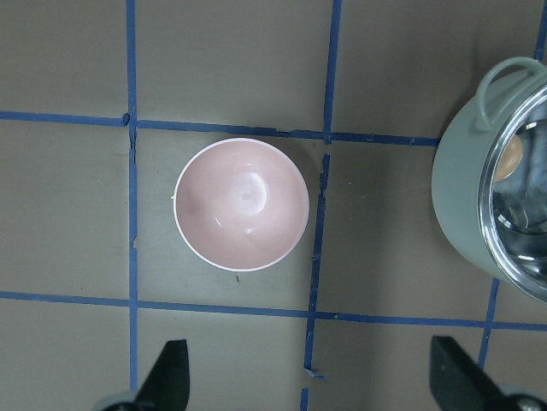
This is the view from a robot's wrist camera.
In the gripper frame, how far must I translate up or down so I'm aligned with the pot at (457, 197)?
Up: 3.9 cm
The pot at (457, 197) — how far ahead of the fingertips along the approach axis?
Approximately 25.4 cm
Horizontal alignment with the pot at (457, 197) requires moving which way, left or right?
Right
